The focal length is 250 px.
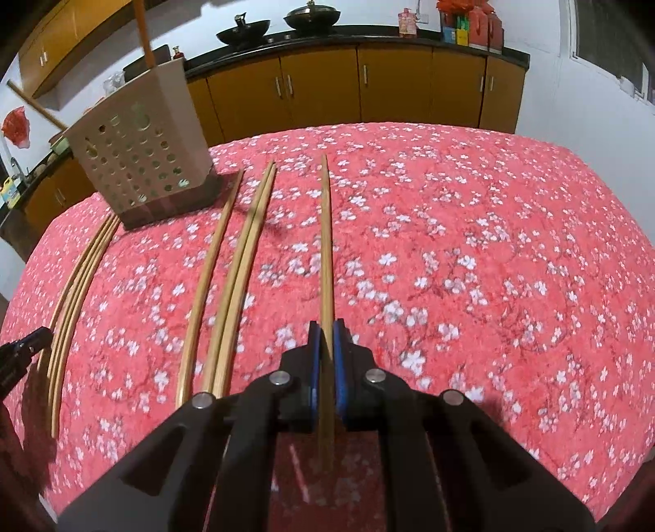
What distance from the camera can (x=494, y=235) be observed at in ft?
0.53

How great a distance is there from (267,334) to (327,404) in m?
0.05

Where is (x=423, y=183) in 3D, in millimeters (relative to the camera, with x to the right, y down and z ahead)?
(89, -76, 209)

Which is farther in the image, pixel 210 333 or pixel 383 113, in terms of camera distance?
pixel 383 113

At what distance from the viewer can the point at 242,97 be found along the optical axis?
1.01 metres

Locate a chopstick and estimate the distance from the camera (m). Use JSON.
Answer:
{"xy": [326, 242], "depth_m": 0.169}

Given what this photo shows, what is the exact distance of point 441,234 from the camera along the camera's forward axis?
167 mm

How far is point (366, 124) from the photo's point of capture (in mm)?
308

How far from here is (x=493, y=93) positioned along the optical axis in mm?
1022

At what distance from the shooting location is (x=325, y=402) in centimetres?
10.5

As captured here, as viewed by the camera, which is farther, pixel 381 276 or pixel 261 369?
pixel 381 276

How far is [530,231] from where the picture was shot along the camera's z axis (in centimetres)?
16.2

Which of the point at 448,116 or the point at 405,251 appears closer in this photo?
the point at 405,251

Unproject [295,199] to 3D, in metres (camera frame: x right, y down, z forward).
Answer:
(-0.026, -0.057, 0.207)

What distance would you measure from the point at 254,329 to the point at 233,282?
38mm

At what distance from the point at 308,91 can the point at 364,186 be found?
1.17 m

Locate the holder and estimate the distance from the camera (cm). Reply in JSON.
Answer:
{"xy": [143, 147], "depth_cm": 15.6}

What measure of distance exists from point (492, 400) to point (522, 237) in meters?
0.14

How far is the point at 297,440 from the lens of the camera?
0.10 meters

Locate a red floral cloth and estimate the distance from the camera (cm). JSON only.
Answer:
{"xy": [470, 254], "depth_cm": 15.4}
